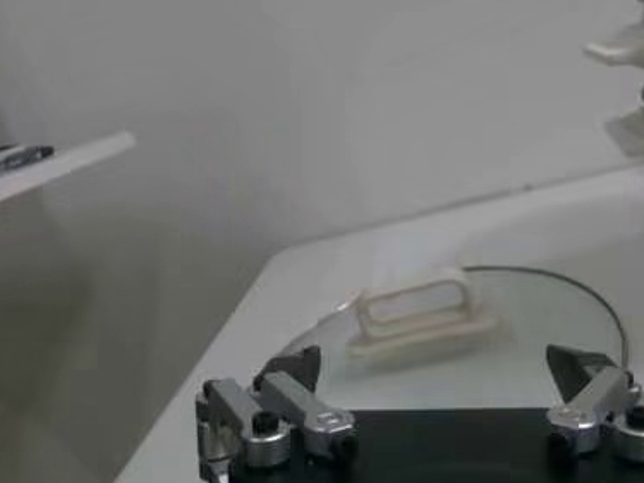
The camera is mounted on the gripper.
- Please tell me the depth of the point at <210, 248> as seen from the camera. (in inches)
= 33.0
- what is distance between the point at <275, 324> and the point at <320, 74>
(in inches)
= 12.7
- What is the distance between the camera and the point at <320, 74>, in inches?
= 28.2
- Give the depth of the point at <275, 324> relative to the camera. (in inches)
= 23.0
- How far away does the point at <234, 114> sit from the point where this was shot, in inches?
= 29.9
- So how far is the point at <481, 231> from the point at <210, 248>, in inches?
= 15.6
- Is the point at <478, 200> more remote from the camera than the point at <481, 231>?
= Yep.
